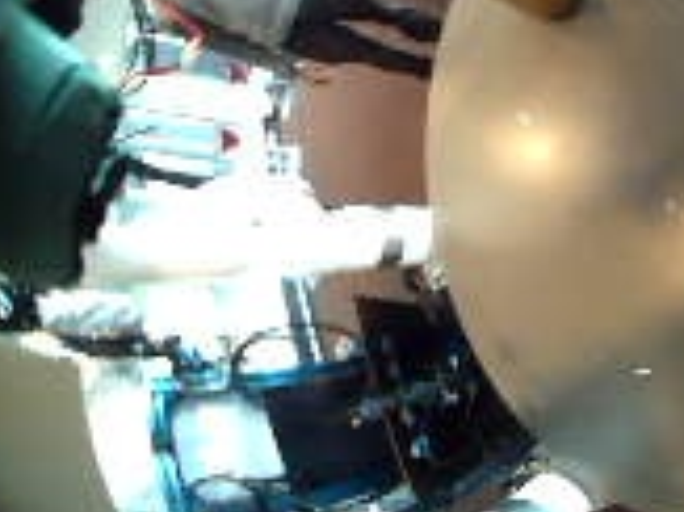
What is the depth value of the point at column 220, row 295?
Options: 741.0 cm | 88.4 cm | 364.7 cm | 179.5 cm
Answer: 364.7 cm
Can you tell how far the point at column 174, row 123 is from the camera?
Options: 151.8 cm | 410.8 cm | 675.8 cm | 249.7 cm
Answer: 410.8 cm
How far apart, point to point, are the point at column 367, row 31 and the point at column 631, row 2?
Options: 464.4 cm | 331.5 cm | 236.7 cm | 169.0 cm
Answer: 236.7 cm
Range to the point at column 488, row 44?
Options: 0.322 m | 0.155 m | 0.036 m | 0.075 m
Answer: 0.322 m
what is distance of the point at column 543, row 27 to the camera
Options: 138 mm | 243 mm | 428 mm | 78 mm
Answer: 243 mm
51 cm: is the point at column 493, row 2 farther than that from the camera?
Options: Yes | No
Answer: No
